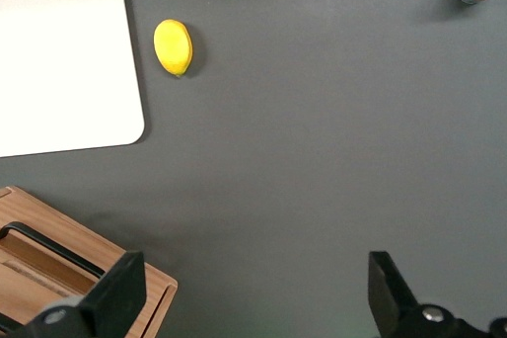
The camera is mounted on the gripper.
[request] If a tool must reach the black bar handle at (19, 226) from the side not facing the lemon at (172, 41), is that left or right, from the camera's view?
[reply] left
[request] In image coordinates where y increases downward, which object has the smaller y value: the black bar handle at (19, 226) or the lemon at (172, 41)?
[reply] the lemon
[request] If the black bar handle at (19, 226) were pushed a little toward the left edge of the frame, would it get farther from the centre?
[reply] yes
